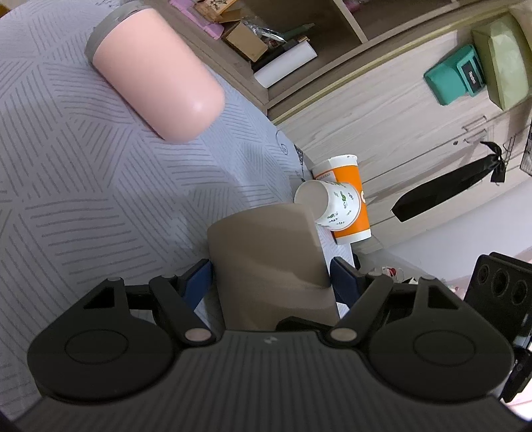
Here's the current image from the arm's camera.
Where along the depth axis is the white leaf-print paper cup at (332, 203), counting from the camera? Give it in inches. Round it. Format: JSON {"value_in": 12}
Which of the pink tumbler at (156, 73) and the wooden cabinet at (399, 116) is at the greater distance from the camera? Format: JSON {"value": "wooden cabinet"}
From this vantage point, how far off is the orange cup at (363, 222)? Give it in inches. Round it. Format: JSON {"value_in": 15}
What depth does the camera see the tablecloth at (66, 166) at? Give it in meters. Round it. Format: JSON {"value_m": 0.11}
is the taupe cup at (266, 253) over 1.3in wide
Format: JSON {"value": true}
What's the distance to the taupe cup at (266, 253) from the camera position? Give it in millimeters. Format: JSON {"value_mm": 129}
